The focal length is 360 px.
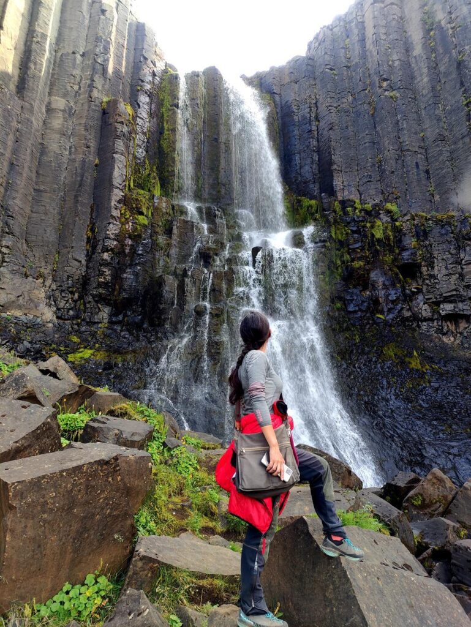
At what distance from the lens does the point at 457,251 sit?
58.4 ft

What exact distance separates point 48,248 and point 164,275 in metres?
5.51

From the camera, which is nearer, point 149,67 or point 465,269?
point 465,269

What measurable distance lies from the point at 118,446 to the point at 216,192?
21.5m

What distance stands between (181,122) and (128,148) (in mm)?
6416

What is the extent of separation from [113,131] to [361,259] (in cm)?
1424

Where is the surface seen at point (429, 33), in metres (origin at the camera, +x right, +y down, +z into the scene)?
(12.71, -18.36, 23.39)

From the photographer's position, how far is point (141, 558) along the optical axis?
279 centimetres

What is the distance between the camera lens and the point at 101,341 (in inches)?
595

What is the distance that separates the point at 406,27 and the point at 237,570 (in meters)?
32.6

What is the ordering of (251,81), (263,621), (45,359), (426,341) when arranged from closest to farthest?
(263,621) → (45,359) → (426,341) → (251,81)

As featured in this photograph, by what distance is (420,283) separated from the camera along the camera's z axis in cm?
1800

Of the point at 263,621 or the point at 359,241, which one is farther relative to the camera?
the point at 359,241

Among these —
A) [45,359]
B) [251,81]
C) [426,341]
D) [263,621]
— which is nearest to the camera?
[263,621]

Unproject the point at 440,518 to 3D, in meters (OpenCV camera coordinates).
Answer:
(3.14, 3.13, 5.45)

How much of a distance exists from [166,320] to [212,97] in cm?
1822

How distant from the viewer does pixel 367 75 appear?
24.8m

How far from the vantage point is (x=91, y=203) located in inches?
680

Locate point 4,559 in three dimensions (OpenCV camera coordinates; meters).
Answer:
(-1.57, 1.67, 2.42)

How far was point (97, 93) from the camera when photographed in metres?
18.9

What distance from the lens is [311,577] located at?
8.09 ft

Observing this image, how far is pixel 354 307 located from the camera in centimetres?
1766

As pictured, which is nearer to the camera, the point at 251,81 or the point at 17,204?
the point at 17,204
